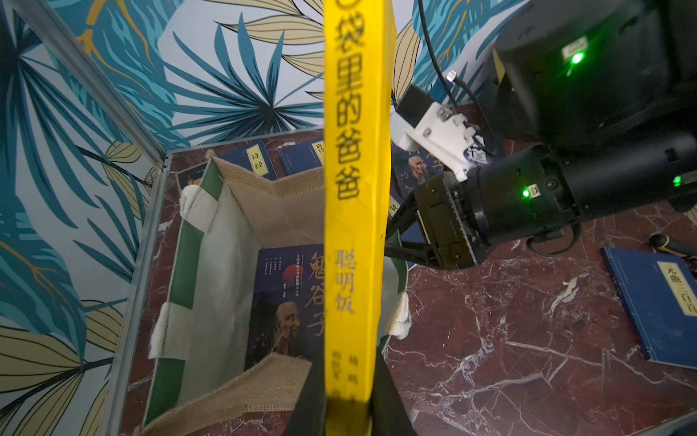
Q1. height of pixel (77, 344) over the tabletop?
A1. Its height is 2.8 cm.

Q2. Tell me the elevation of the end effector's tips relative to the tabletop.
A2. The drop is 33.6 cm.

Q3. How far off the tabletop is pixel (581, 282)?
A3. Its height is 0.0 cm.

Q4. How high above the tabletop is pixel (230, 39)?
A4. It's 20.6 cm up.

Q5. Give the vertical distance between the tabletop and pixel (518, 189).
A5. It's 31.6 cm up.

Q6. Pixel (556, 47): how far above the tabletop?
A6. It's 39.2 cm up.

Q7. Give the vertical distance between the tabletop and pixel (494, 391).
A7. It's 0.0 cm up.

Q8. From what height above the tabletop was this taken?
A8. The camera is at 44.3 cm.

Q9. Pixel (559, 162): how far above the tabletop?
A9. Its height is 33.6 cm.

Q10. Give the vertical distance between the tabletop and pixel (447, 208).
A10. It's 30.2 cm up.

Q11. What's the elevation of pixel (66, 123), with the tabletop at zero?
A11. Its height is 16.6 cm.

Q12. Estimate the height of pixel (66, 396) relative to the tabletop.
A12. It's 1.9 cm up.

